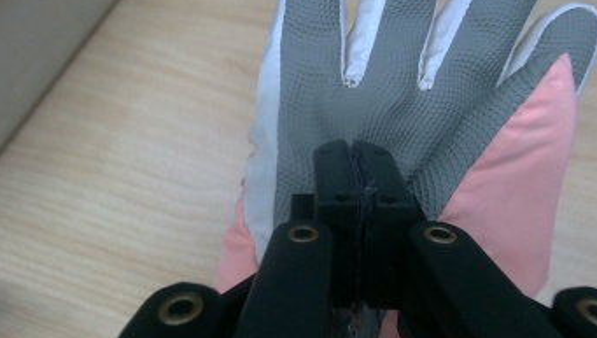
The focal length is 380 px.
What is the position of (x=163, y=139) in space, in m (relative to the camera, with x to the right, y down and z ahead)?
(-0.085, -0.019, 0.244)

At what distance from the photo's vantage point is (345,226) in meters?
0.076

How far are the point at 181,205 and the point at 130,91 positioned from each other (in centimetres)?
9.8

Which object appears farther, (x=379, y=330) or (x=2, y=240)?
(x=2, y=240)

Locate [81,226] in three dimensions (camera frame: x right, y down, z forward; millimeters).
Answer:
(-122, 33, 219)

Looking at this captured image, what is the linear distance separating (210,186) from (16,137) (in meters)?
0.136

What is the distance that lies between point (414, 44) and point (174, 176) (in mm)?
167

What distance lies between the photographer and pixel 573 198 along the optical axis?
0.689ft

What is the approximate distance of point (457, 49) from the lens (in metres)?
0.109

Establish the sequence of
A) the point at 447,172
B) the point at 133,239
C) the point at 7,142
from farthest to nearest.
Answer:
1. the point at 7,142
2. the point at 133,239
3. the point at 447,172

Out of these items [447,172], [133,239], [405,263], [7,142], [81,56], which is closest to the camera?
[405,263]

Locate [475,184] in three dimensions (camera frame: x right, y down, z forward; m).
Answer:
(0.043, 0.004, 0.092)

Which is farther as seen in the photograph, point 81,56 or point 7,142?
point 81,56

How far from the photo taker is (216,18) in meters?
0.293

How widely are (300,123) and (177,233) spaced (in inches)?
5.31

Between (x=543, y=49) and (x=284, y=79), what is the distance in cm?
7.2

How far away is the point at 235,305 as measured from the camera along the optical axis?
0.208 ft

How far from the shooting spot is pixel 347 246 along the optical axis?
77mm

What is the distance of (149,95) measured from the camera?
0.261m

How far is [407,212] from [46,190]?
0.763ft

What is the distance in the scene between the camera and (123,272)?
206mm

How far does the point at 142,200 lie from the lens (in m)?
0.225

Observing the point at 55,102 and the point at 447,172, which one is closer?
the point at 447,172
